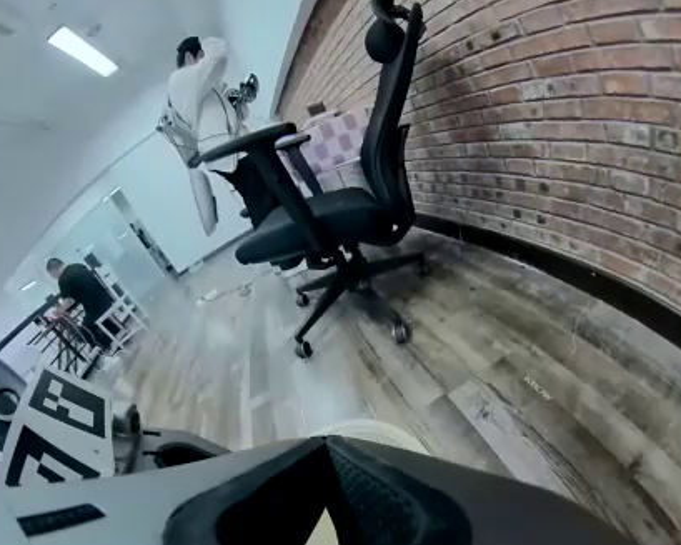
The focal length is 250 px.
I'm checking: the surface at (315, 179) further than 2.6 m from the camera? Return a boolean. false
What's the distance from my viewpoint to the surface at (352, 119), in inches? 49.4 in
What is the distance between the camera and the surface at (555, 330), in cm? 59.9 cm
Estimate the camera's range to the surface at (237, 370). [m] 1.034 m
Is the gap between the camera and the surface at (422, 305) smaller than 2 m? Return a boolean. true
